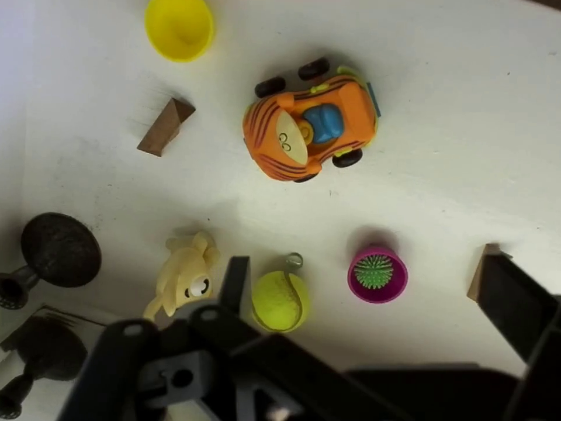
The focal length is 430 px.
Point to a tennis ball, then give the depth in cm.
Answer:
(280, 301), 42.5 cm

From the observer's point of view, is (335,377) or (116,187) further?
(116,187)

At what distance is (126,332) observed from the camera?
104mm

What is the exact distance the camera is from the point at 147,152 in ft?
1.407

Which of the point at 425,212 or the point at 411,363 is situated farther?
the point at 411,363

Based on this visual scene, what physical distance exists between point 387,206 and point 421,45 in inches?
5.95

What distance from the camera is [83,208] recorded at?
1.577 feet

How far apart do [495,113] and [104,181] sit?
395mm

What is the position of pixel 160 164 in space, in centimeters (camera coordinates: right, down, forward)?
(-12.4, -4.8, 44.7)

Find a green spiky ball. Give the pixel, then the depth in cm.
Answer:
(374, 270), 44.2 cm

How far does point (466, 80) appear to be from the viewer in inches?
14.83

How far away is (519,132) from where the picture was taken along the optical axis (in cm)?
38.7

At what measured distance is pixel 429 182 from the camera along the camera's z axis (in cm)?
41.6

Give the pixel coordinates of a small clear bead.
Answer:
(293,260)

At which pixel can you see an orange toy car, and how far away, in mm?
(313,125), 361 mm

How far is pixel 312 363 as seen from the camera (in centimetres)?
8.8

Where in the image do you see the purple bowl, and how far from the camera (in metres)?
[396,284], 0.436 metres

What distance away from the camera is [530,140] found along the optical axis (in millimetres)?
388

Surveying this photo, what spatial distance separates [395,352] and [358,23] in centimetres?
35.8

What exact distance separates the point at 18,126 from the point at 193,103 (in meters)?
0.187

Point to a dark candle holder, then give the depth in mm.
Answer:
(61, 248), 507 mm

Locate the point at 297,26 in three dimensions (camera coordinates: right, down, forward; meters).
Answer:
(0.015, -0.162, 0.378)

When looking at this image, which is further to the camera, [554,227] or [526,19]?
[554,227]
